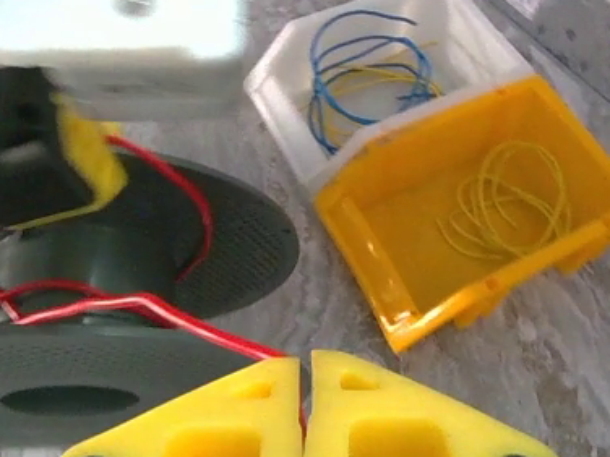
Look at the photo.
how long is the yellow bin actually, not in the image
Tell me briefly.
Answer:
The longest measurement of the yellow bin is around 184 mm.
I'm curious how wide the yellow bin is. Tell me briefly.
Answer:
The physical width of the yellow bin comes out to 123 mm.
